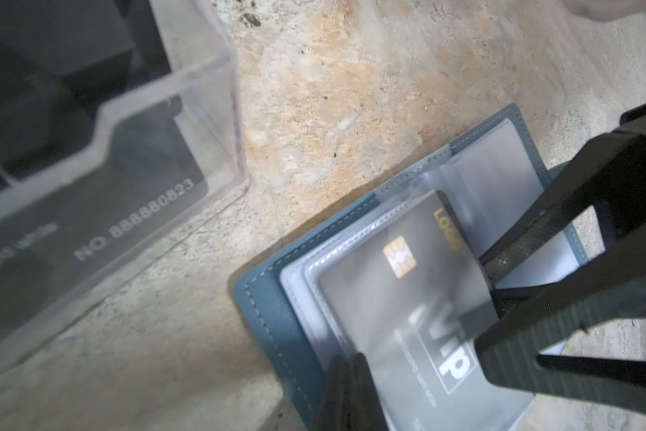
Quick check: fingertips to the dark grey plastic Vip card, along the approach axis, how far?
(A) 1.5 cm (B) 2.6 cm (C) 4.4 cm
(A)
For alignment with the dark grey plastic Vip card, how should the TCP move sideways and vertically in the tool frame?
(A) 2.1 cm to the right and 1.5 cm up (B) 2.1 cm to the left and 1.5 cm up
(A)
